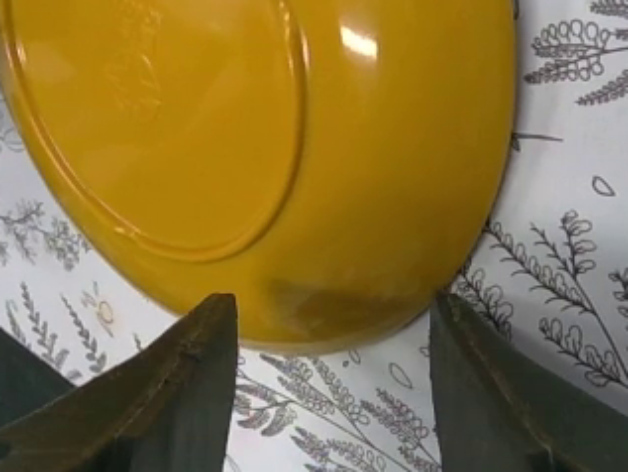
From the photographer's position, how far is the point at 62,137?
0.185 m

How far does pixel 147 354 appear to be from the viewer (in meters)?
0.111

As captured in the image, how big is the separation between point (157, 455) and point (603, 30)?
0.091m

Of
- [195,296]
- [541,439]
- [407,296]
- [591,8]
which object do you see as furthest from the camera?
[195,296]

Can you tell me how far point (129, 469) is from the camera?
0.076 metres

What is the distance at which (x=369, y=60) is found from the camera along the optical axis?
12.4cm

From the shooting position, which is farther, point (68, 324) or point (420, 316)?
point (68, 324)

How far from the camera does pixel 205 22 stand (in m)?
0.140

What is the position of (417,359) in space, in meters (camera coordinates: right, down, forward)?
(0.022, 0.026, 0.165)

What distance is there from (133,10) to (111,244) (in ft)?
0.201

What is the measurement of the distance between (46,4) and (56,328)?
0.465ft

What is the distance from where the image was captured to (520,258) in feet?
0.463

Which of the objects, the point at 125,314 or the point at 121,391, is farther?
the point at 125,314

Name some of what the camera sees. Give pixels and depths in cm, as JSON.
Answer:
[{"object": "mustard yellow plate", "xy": [242, 24], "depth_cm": 13.4}]

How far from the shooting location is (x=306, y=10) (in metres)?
0.125

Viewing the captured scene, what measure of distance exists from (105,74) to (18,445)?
4.07 inches

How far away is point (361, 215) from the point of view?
137 millimetres

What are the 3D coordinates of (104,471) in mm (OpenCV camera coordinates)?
(-19, 21, 72)
